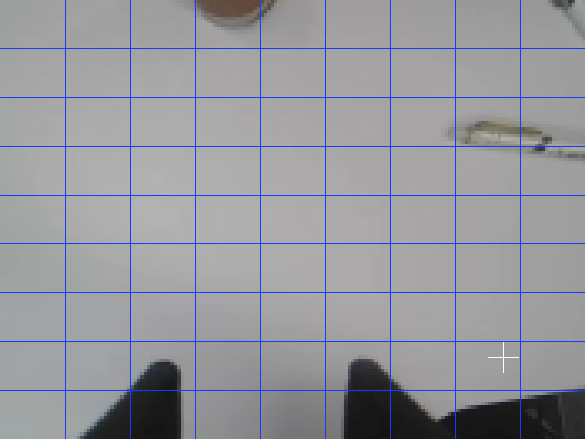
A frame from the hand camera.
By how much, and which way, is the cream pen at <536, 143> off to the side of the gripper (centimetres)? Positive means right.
17.4
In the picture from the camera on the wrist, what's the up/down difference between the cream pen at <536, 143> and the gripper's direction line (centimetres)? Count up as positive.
1.1
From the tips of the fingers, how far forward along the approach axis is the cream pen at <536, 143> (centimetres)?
25.5
